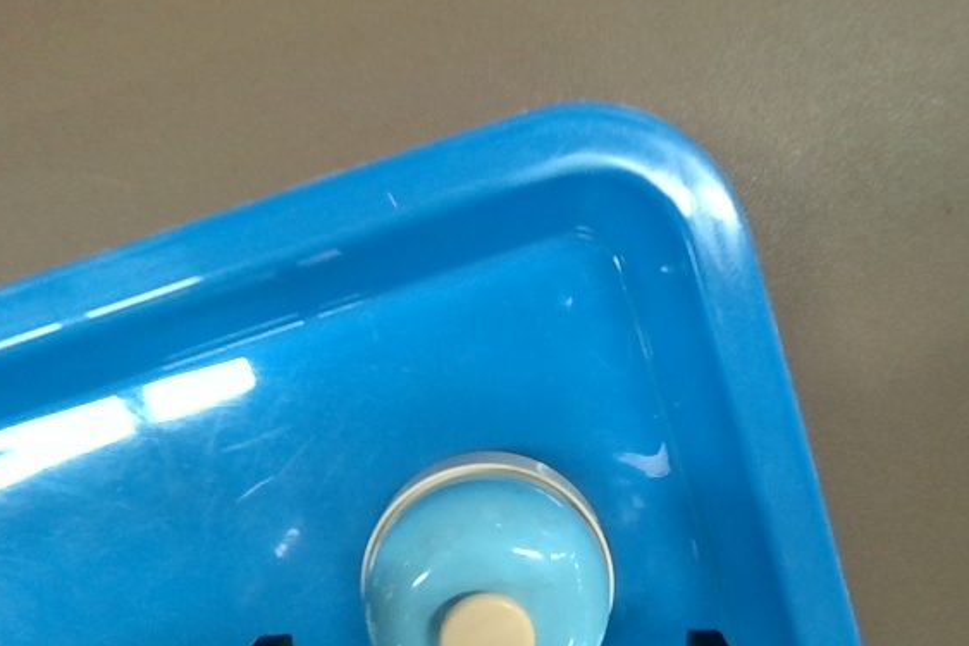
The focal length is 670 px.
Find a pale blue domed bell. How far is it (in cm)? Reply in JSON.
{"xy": [486, 610], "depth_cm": 13.8}
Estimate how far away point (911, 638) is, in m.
0.187
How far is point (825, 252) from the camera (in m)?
0.173
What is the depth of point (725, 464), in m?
0.155
